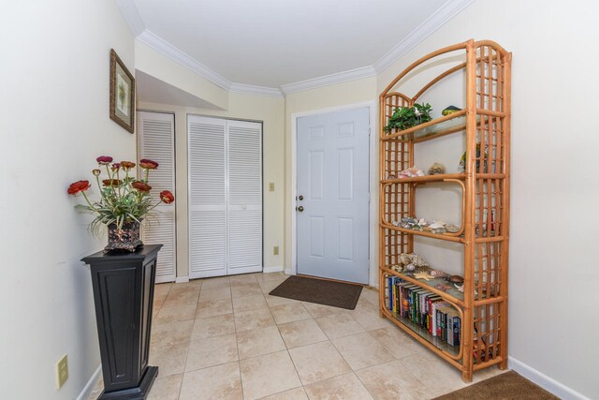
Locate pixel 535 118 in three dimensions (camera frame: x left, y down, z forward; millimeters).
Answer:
(-1288, -444, 1351)

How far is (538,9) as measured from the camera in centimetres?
133

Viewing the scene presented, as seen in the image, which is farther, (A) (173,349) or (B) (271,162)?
(B) (271,162)

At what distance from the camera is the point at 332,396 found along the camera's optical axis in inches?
51.6

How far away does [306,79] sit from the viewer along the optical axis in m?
2.95

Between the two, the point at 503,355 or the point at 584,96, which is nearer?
the point at 584,96

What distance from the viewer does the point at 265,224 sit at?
3.35 m

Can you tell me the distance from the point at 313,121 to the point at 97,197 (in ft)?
7.54

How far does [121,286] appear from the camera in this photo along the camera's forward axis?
46.9 inches

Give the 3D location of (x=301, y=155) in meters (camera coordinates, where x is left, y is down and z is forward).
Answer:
(-0.03, -0.57, 3.13)

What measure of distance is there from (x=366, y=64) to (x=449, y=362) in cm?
267

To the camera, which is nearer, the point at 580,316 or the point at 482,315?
the point at 580,316

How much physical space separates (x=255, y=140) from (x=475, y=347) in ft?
9.71

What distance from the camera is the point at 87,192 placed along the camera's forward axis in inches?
52.8

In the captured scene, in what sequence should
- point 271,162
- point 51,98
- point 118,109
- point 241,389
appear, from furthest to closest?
point 271,162
point 118,109
point 241,389
point 51,98

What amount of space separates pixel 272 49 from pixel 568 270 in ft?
8.65

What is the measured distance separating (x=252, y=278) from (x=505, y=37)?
3.16 metres

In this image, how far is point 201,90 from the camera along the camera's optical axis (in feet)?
8.93

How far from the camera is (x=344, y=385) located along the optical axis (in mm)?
1389

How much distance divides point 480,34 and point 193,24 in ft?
6.90

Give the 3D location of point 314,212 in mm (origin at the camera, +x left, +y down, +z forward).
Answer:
(-192, 151, 3076)

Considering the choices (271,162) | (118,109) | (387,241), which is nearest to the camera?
(118,109)

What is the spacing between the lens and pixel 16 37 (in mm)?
883
